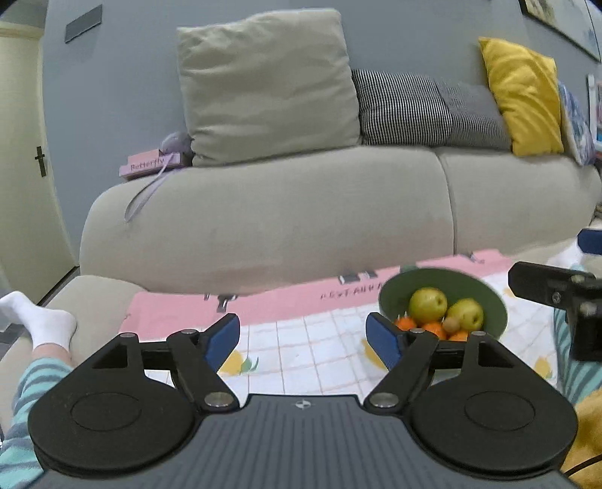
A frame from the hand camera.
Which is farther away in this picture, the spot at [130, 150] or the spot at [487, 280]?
the spot at [130, 150]
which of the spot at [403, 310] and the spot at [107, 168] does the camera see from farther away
the spot at [107, 168]
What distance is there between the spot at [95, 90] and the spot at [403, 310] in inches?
41.1 inches
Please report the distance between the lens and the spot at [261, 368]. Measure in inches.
15.1 inches
